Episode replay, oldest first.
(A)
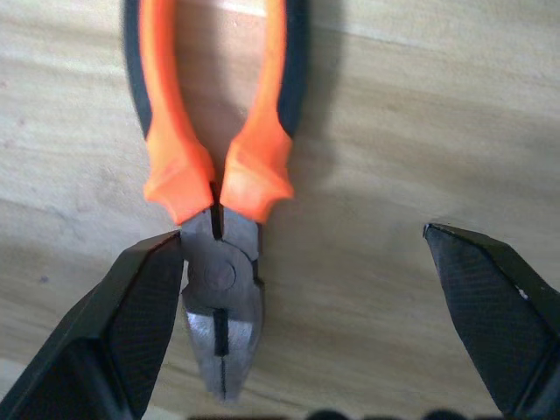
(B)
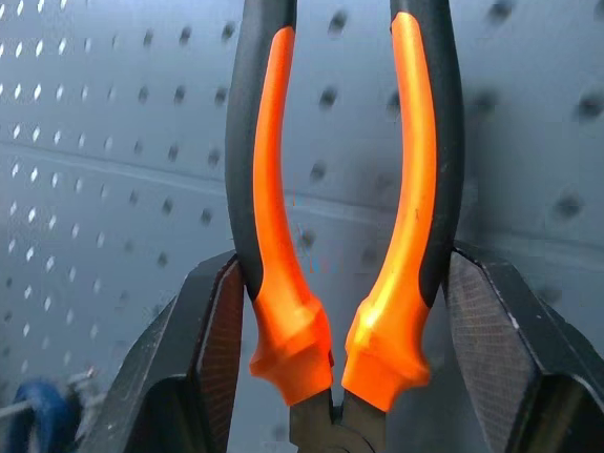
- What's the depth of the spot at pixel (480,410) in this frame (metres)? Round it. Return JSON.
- {"value_m": 0.08}
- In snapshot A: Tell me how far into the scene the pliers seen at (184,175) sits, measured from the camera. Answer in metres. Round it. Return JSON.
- {"value_m": 0.09}
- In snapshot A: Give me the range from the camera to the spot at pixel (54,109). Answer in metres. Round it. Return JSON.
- {"value_m": 0.11}
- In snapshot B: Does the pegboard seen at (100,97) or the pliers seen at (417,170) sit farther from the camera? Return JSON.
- {"value": "pegboard"}
